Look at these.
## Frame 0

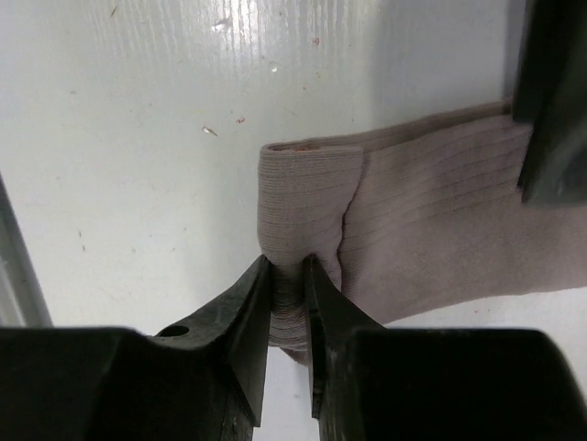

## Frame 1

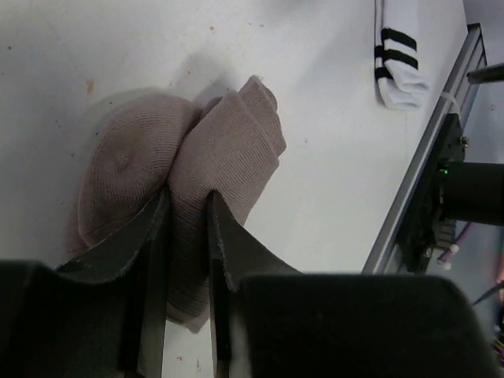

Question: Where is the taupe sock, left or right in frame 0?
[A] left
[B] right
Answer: [B]

